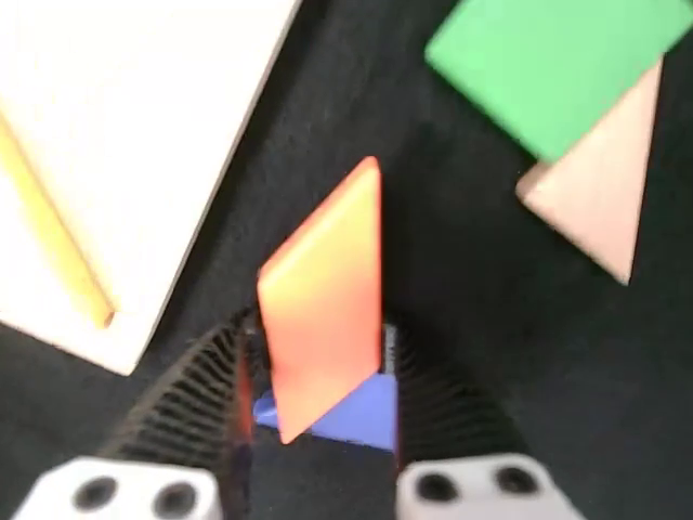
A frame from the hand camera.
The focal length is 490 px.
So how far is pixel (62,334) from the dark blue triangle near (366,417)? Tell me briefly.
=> Around 8.4 centimeters, point to point.
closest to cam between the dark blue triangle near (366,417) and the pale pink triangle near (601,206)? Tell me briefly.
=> The pale pink triangle, by the look of it.
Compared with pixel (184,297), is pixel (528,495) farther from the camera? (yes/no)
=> no
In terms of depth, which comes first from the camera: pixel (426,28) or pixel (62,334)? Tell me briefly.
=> Pixel (426,28) is the nearer one.
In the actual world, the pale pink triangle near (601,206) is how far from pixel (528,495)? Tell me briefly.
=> I get 6.4 centimeters.
